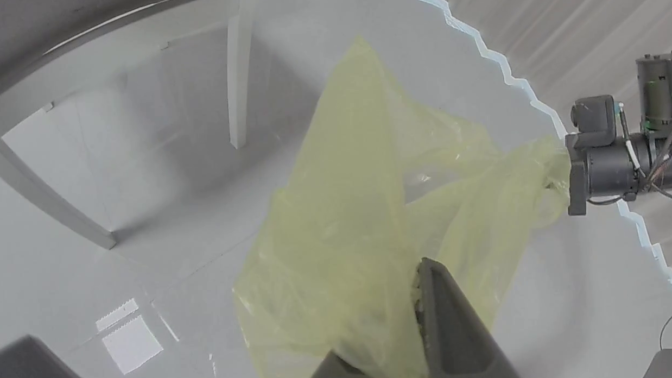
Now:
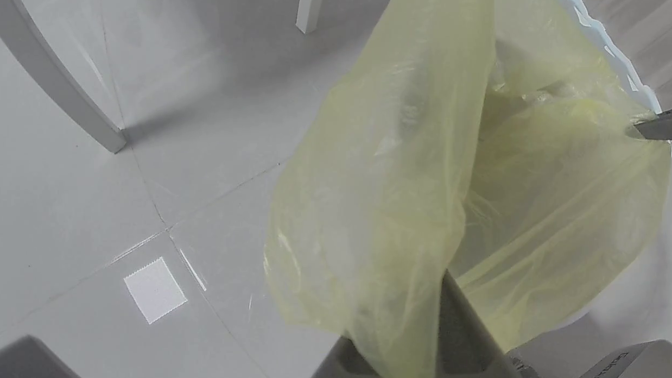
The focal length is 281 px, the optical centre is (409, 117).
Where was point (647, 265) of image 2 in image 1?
[559, 308]
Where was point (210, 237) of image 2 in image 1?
[180, 306]
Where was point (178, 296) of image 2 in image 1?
[156, 346]
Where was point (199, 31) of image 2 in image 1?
[158, 150]
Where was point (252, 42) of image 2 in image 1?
[198, 158]
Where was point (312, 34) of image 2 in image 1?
[242, 149]
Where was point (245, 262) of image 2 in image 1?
[203, 322]
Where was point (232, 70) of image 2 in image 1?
[185, 183]
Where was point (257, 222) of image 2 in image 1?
[209, 295]
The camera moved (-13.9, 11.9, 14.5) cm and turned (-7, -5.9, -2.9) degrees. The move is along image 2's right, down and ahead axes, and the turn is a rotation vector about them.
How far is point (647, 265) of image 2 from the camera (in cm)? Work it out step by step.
In image 1: (559, 308)
Lens distortion: too large to triangulate
Depth by eye ≈ 55.9 cm
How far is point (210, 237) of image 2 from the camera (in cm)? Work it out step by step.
In image 1: (180, 306)
Lens distortion: too large to triangulate
Depth by eye ≈ 26.6 cm
